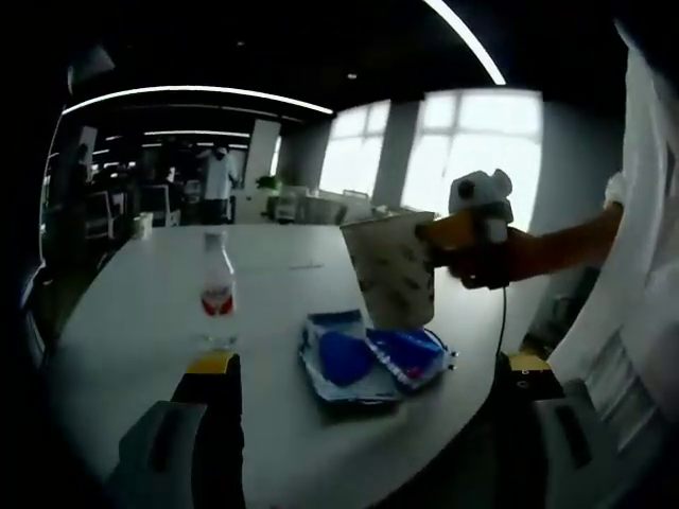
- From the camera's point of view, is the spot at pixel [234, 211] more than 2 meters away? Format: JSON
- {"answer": true}
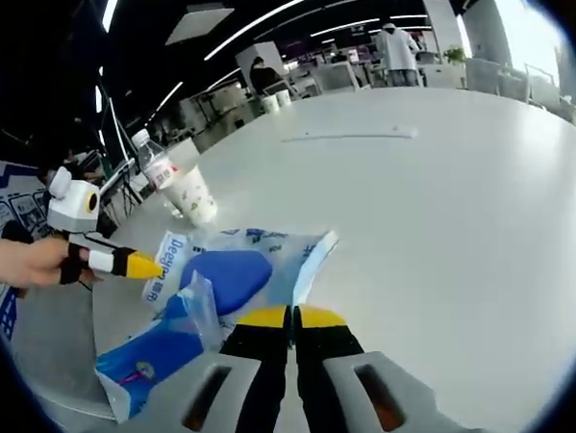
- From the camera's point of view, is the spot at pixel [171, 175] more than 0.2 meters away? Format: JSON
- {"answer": true}
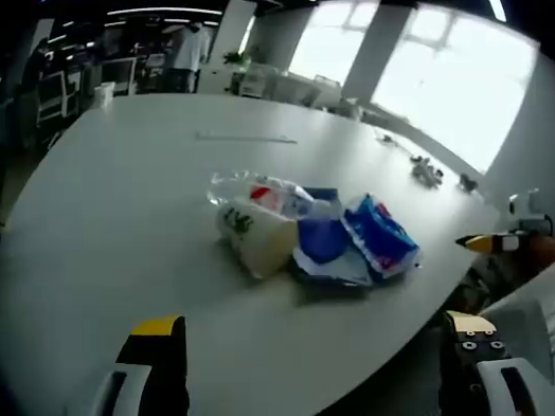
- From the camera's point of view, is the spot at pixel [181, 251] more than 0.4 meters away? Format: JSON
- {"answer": false}
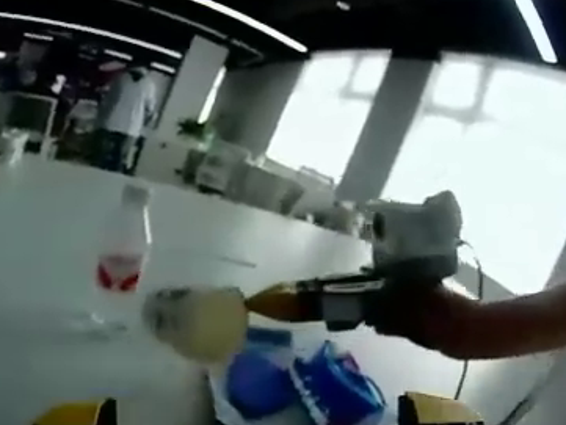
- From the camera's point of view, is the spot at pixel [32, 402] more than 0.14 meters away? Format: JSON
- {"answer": true}
